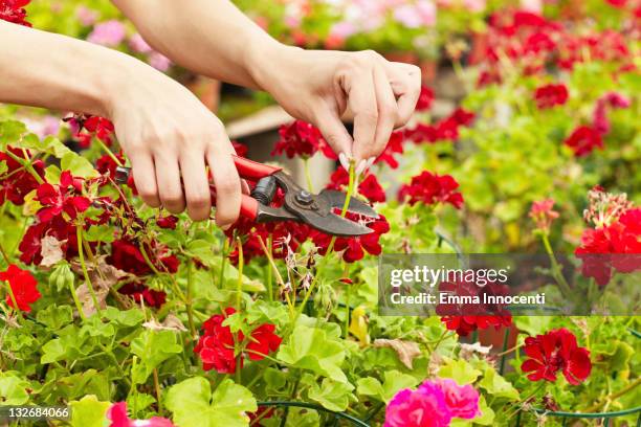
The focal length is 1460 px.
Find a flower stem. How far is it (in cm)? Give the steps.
Position in the image: (331, 243)
Edges: (293, 322), (352, 161)
Apparent span = √((352 − 293)² + (322 − 161)²) = 171 px
Real span ≈ 12.7 cm
Depth = focal length × real span / apparent span = 1460 × 12.7 / 171 = 108.4 cm
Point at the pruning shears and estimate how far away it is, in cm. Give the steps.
Position in the image: (291, 200)
Edges: (117, 169), (377, 217)
Apparent span = √((377 − 117)² + (217 − 169)²) = 264 px
Real span ≈ 19.4 cm
Depth = focal length × real span / apparent span = 1460 × 19.4 / 264 = 107.3 cm
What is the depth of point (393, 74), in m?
1.133
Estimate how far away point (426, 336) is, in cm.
122.8
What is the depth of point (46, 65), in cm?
100.8
